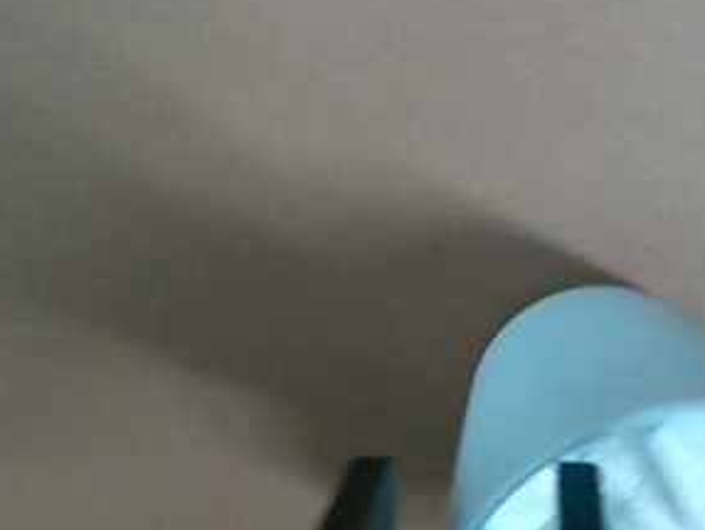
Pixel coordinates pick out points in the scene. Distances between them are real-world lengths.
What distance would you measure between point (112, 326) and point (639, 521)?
0.390 ft

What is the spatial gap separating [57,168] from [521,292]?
101mm

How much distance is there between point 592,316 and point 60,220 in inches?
4.45

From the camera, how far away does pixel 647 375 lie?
154mm

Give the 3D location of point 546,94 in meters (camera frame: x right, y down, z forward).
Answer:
(0.041, -0.036, 0.197)

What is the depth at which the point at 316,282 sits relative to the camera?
21.4cm

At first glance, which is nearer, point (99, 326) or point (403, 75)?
point (403, 75)

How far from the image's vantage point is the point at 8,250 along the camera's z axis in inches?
8.55

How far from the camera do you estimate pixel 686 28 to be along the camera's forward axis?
19.0 centimetres

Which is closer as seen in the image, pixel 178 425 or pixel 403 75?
pixel 403 75

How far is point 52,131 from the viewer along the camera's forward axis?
0.684ft

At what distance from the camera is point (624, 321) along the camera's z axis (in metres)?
0.183

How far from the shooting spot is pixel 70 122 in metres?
0.207

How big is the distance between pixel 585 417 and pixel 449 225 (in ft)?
0.243

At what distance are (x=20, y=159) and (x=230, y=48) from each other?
4.9 centimetres

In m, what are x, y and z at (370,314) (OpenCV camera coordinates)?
(0.005, 0.011, 0.216)

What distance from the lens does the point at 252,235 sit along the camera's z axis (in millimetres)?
212

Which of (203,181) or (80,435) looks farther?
(80,435)

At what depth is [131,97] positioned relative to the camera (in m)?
0.205

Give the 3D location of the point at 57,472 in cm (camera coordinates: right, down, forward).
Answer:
(-6.4, 4.6, 23.3)
